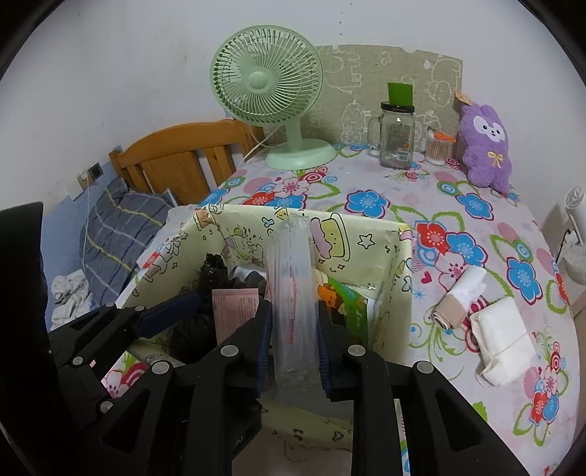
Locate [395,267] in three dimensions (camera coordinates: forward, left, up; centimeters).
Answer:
(14.6, -7.3, -1.2)

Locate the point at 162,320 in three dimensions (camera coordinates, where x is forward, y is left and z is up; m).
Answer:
(0.130, 0.087, -0.047)

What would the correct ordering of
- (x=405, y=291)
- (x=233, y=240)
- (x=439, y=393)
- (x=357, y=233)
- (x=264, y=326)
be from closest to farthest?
(x=439, y=393) → (x=264, y=326) → (x=405, y=291) → (x=357, y=233) → (x=233, y=240)

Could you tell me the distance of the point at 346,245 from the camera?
18.7 cm

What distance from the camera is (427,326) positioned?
191mm

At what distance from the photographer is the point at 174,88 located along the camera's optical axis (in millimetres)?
565

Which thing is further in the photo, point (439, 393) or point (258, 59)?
point (258, 59)

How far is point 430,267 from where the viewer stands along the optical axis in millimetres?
241

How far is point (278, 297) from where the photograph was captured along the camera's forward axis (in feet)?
0.39

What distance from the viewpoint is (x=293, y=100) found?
341 millimetres

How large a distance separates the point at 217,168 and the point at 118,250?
51.3cm

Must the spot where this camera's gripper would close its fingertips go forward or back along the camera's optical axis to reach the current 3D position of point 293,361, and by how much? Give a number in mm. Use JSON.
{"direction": "back", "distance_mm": 25}

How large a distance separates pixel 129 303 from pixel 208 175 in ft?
2.54

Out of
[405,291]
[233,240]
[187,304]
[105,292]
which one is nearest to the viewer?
[405,291]

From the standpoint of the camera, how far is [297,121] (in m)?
0.46

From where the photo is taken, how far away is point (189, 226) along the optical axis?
20.2cm

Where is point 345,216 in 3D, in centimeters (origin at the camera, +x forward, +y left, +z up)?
(17.5, -4.4, 2.7)

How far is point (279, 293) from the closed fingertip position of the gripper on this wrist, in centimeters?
1.8

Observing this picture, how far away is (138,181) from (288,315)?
1.24m

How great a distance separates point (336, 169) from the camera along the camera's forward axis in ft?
1.49

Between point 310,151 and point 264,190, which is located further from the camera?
point 310,151

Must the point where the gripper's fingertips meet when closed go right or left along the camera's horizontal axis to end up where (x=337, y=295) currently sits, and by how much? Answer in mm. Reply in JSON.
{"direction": "right", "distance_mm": 34}

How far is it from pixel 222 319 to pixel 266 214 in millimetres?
98

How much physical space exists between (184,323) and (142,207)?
2.843 ft

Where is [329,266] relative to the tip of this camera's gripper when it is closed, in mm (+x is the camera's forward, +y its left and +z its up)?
(79, -34, 22)

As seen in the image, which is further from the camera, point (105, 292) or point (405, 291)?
point (105, 292)

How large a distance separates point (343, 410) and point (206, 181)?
2.931 ft
